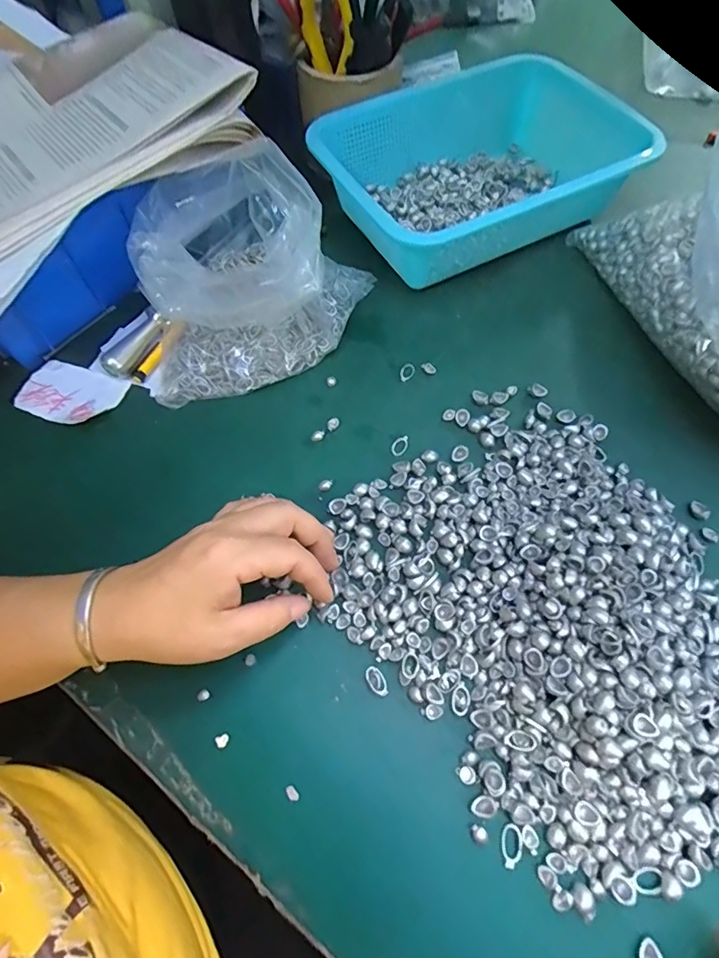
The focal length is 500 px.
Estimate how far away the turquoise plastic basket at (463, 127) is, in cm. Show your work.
Opposite edges: (350, 220), (629, 105)
Actual span ≈ 27.4 cm
Span in the image = √((629 − 350)² + (220 − 105)²) = 302 px
Depth = focal length × actual span / span in the image = 500 × 27.4 / 302 = 45.4 cm
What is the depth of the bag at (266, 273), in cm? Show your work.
Opposite edges: (155, 373), (376, 282)
Actual span ≈ 18.2 cm
Span in the image = √((376 − 155)² + (373 − 282)²) = 239 px
Depth = focal length × actual span / span in the image = 500 × 18.2 / 239 = 38.1 cm
